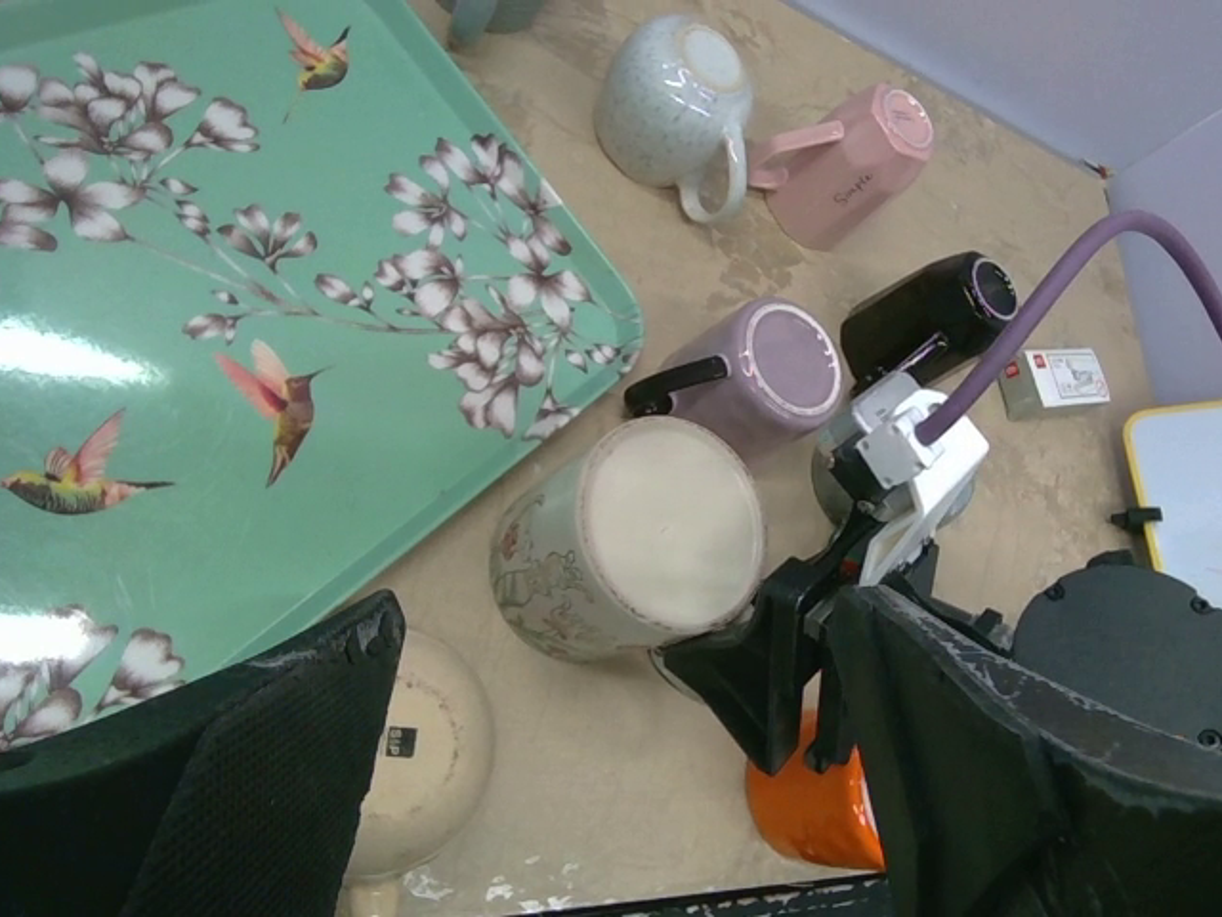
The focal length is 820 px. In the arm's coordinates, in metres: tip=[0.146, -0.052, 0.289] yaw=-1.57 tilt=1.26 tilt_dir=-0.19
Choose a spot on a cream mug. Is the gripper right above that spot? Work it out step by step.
Cream mug: pixel (432, 759)
Going straight down, the gripper lands at: (341, 714)
Error right in the image ≈ 0.020 m
Error up in the image ≈ -0.021 m
Image right, in the arm's axes = (cos(yaw), sin(yaw)) = (cos(-1.57), sin(-1.57)) = (0.001, -1.000)
Image up, in the arm's axes = (-sin(yaw), cos(yaw)) = (1.000, 0.001)
Move = error right × image right + error up × image up = 0.020 × (0.001, -1.000) + (-0.021) × (1.000, 0.001) = (-0.021, -0.020) m
New position = tip + move = (0.146, -0.052) + (-0.021, -0.020) = (0.125, -0.072) m
Distance to move = √((-0.021)² + (-0.020)²) = 0.029 m
Lined up (within 0.02 m)? 0.029 ≥ 0.02, so no
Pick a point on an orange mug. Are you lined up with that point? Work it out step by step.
Orange mug: pixel (810, 807)
Going straight down, the gripper lands at: (341, 714)
Error right in the image ≈ 0.233 m
Error up in the image ≈ -0.039 m
Image right, in the arm's axes = (cos(yaw), sin(yaw)) = (cos(-1.57), sin(-1.57)) = (0.001, -1.000)
Image up, in the arm's axes = (-sin(yaw), cos(yaw)) = (1.000, 0.001)
Move = error right × image right + error up × image up = 0.233 × (0.001, -1.000) + (-0.039) × (1.000, 0.001) = (-0.039, -0.233) m
New position = tip + move = (0.146, -0.052) + (-0.039, -0.233) = (0.107, -0.285) m
Distance to move = √((-0.039)² + (-0.233)²) = 0.236 m
Lined up (within 0.02 m)? 0.236 ≥ 0.02, so no
